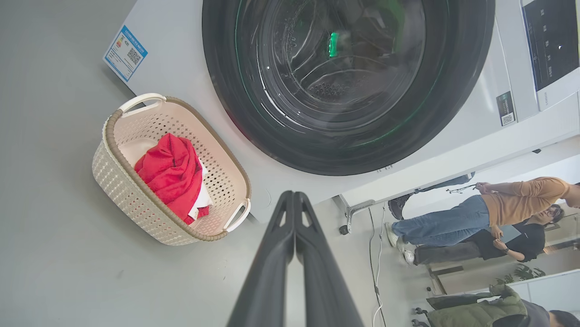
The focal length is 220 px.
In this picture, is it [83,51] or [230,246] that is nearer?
[83,51]

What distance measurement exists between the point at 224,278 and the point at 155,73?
502 millimetres

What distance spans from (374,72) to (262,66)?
209 mm

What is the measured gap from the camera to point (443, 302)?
6.618 ft

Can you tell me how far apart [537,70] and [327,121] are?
1.160 feet

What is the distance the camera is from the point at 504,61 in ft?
1.127

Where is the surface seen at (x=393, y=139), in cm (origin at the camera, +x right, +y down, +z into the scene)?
(19.1, -6.6, 41.6)

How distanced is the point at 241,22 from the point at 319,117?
0.215 m

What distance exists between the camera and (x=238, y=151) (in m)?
0.530

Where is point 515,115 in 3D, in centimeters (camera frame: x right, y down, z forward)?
(40.7, -10.8, 38.8)

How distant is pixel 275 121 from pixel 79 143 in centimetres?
34.9

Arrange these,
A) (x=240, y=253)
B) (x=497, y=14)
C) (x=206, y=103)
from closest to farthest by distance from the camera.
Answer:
1. (x=497, y=14)
2. (x=206, y=103)
3. (x=240, y=253)

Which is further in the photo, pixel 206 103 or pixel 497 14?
pixel 206 103

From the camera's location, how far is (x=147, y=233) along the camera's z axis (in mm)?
432

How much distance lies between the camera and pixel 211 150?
50.0cm

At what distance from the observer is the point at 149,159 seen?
0.391 m

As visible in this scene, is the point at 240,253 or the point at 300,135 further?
the point at 240,253

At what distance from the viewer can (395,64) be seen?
390mm

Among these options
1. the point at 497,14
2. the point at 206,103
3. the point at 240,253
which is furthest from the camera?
the point at 240,253

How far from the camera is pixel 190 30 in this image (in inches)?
15.58

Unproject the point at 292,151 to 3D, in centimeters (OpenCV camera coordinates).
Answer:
(0.3, -4.7, 46.8)

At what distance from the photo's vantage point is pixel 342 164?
448mm

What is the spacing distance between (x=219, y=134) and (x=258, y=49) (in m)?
0.199
